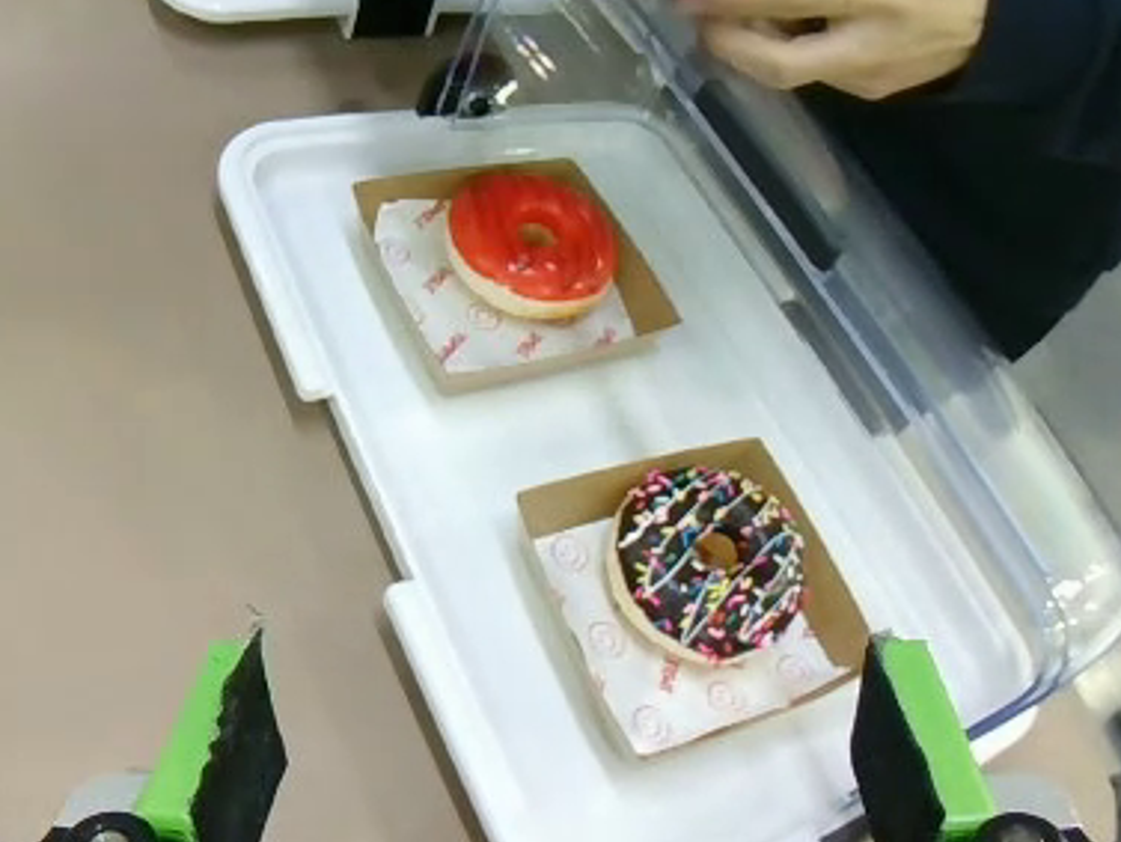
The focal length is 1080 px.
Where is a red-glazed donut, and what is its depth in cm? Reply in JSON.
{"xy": [530, 245], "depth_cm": 56.8}
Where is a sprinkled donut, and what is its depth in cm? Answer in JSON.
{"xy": [709, 551], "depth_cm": 47.4}
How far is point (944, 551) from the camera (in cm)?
55.3
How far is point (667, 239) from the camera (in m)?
0.639
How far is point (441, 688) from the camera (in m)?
0.415
